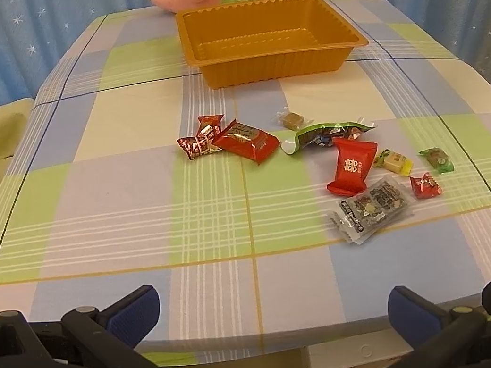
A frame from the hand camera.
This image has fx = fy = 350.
In the camera's image, would moving the green packet located at [320, 133] straight to the right head it toward the red packet located at [241, 139]? Answer: No.
If this image were rotated 180 degrees, on which side of the red packet located at [241, 139] would the green packet located at [320, 133] be, left or right? Answer: Left.
